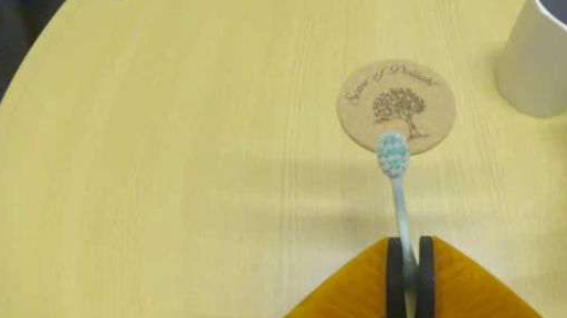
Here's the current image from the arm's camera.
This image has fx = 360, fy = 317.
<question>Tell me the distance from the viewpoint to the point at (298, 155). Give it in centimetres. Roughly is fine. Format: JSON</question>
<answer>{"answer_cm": 27}</answer>
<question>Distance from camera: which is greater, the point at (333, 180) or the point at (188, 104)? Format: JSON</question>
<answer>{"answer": "point at (188, 104)"}</answer>
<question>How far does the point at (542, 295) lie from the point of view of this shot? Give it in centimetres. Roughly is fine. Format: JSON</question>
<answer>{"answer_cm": 18}</answer>
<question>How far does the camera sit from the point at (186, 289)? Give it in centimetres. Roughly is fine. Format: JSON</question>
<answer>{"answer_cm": 24}</answer>
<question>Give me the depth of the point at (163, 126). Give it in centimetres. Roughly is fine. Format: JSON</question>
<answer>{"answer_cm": 30}</answer>
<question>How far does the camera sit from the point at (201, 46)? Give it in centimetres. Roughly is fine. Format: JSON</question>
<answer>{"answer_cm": 34}</answer>
